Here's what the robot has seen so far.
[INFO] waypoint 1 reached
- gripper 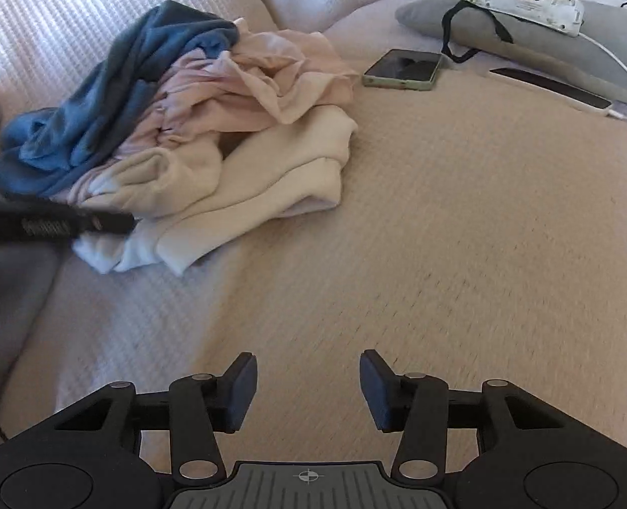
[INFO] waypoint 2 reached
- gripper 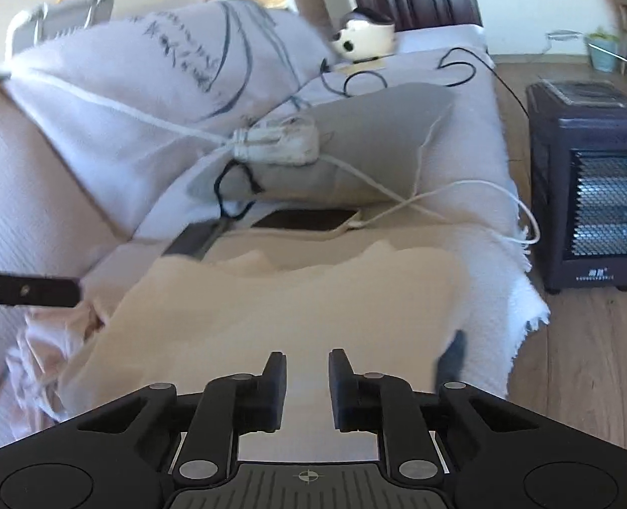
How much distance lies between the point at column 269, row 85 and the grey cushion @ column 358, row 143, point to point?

Approx. 735 mm.

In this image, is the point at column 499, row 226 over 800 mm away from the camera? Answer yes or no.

No.

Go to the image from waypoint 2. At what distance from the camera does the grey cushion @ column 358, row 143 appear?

Approx. 477 mm.

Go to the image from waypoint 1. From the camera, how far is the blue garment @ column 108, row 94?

Approx. 252 mm.

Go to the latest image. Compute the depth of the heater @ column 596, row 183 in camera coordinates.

Approx. 546 mm.

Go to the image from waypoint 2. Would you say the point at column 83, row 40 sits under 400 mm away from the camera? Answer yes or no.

No.

